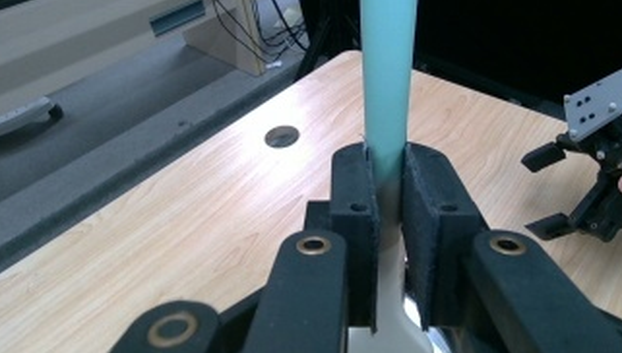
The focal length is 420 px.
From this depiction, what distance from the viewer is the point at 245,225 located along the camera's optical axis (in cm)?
49.2

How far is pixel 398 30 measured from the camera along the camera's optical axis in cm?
7.9

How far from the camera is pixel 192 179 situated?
55.8 centimetres

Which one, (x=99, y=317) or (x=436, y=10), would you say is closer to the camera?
(x=99, y=317)

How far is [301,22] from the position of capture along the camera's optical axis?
209.8 cm

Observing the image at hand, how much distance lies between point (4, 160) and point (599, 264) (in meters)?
1.858

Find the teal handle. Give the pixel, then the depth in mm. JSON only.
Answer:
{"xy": [388, 39], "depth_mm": 80}

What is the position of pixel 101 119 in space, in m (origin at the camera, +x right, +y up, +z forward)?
(-0.831, 0.230, 1.730)

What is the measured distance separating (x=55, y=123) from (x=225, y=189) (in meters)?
1.541

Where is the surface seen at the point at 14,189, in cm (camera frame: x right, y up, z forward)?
(-99.6, -4.0, 149.4)

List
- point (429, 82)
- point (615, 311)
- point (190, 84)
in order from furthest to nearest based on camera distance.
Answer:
point (190, 84) → point (429, 82) → point (615, 311)

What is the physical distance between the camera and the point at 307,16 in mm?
1669

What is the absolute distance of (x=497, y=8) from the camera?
40.22 inches

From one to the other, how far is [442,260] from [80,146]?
70.06 inches

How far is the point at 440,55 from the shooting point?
1.251 meters

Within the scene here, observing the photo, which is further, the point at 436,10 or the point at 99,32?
the point at 99,32

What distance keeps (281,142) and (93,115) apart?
1454 millimetres

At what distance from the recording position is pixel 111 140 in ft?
5.330
